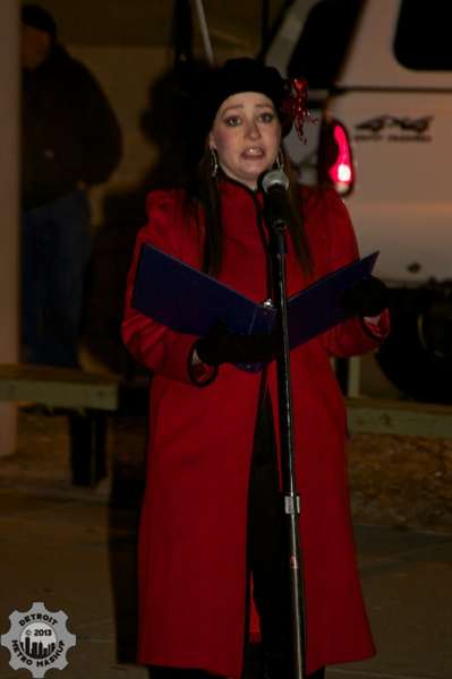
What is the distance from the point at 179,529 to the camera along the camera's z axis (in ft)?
18.6

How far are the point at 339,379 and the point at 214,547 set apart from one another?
7.12 m

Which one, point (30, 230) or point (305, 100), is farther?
point (30, 230)

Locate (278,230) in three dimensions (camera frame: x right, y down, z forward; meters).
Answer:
(0.11, -0.22, 5.09)

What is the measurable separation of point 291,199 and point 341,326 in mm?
323

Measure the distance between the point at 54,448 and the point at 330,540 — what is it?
22.2 feet

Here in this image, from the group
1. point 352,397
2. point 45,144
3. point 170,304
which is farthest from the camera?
point 45,144

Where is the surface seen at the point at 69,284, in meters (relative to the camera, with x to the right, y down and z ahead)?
(-0.91, -0.32, 14.50)

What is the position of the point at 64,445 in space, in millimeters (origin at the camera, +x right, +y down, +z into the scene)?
(-811, 530, 12535)

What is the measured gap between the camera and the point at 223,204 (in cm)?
583

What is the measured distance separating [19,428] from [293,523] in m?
8.11

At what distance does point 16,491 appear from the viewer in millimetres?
11173

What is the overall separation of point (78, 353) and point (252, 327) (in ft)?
32.9

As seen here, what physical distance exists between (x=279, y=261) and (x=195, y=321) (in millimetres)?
458

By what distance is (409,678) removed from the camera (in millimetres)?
7612

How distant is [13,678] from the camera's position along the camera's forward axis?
746cm

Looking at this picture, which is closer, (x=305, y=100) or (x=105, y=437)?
(x=305, y=100)

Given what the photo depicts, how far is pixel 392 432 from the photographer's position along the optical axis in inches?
405

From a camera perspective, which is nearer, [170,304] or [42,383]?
[170,304]

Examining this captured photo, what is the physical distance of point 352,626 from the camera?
5755 mm

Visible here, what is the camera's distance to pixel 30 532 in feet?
33.0

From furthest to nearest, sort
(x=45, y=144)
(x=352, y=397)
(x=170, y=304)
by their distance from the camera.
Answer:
(x=45, y=144) > (x=352, y=397) > (x=170, y=304)

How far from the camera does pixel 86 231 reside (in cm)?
1475
